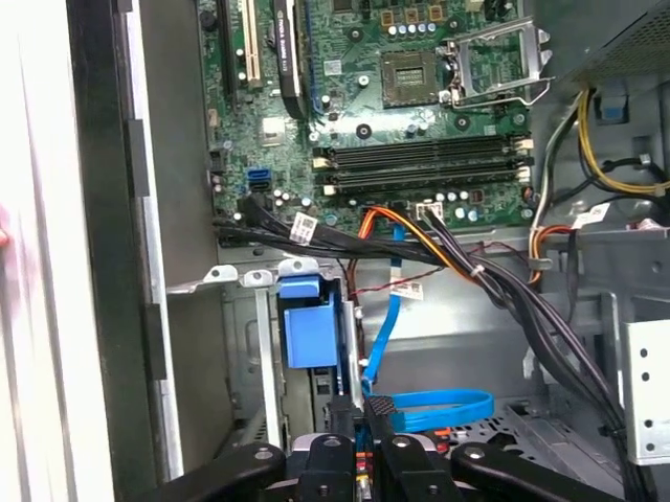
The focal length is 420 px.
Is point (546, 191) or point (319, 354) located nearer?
point (319, 354)

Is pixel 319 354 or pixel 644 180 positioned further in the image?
pixel 644 180

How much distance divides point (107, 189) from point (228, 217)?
15.4cm

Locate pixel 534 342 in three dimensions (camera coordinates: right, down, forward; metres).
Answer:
(0.109, 0.047, 0.224)

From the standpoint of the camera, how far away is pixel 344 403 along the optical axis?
0.159 m

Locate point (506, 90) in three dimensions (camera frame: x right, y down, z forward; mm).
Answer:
(129, -123, 307)

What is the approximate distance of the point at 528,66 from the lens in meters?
0.296

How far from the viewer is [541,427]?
302 mm

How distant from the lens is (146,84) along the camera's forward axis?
0.172 meters

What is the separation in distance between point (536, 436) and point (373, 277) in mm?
156

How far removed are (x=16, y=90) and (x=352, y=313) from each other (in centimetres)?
35.5

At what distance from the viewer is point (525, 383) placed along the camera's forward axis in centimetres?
33.4

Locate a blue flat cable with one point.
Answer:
(440, 402)

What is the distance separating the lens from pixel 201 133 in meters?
0.299

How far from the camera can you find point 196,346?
0.853 ft

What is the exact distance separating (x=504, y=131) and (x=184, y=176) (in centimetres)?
23.5

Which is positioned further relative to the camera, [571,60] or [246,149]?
[246,149]

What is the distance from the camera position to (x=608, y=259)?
0.231 meters
